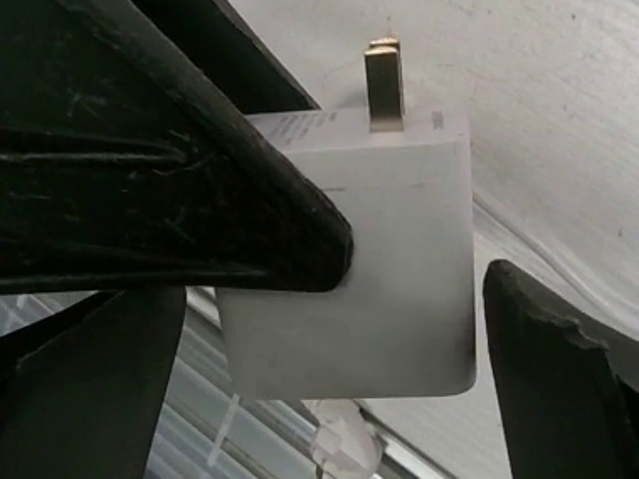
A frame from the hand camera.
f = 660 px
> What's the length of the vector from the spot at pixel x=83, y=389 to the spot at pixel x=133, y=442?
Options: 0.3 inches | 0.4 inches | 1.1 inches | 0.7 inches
1.1 inches
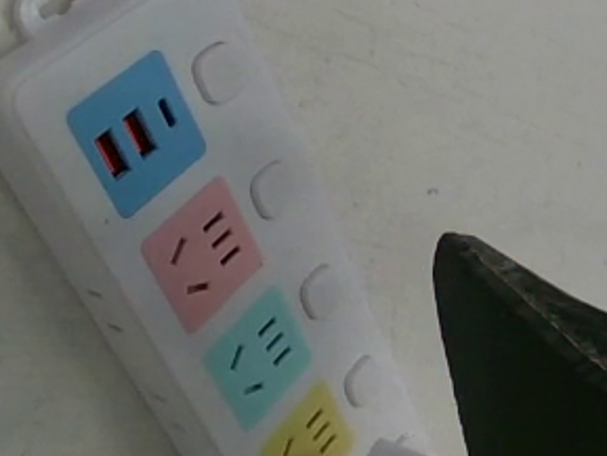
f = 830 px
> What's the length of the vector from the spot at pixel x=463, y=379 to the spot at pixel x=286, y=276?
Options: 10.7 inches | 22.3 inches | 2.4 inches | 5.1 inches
5.1 inches
